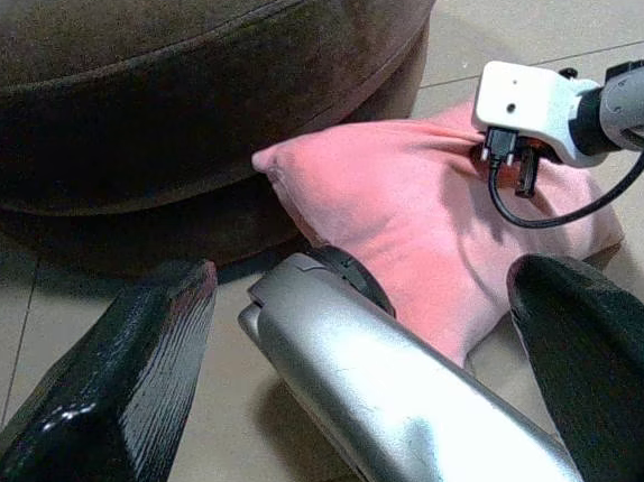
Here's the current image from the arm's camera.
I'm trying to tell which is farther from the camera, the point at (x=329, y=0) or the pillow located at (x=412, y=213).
Farther: the pillow located at (x=412, y=213)
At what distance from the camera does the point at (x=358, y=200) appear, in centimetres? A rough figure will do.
The depth is 43 centimetres.
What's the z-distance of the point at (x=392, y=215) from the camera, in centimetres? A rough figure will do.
The camera is 42 centimetres from the point at (x=392, y=215).
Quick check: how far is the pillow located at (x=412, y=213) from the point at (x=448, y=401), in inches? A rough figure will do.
My estimate is 10 inches.
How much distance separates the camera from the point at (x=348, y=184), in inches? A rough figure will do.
About 17 inches from the camera.
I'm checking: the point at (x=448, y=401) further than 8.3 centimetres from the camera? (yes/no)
Yes
